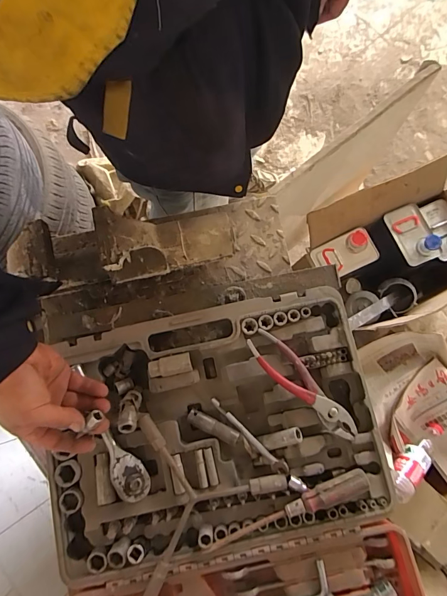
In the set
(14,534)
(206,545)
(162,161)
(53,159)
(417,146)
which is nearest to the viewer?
(162,161)

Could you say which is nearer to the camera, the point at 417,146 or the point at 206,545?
the point at 206,545

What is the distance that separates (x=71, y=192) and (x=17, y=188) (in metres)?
0.259

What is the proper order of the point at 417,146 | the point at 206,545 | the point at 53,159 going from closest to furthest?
the point at 206,545 → the point at 53,159 → the point at 417,146

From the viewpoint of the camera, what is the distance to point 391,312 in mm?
1017

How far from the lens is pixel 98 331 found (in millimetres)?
573

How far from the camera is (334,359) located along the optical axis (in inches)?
20.71

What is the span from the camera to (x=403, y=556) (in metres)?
0.481

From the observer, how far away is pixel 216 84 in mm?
362

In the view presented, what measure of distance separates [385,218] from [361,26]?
1105 millimetres

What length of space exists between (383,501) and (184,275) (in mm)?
434

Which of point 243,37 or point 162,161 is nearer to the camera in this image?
point 243,37

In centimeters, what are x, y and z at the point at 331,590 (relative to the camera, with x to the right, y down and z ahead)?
(14.3, 38.7, 47.6)

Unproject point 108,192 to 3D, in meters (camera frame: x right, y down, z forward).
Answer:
(-0.429, -0.392, 1.339)

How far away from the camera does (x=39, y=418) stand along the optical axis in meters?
0.388

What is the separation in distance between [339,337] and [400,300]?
61.3 centimetres

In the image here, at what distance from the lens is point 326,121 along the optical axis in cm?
147.5

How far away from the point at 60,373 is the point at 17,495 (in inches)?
29.42

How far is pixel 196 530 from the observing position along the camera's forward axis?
1.635ft

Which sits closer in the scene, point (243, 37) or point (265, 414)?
point (243, 37)

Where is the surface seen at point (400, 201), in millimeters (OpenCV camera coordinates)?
(514, -282, 1046)

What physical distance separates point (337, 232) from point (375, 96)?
2.744 ft

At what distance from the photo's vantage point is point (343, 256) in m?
1.042
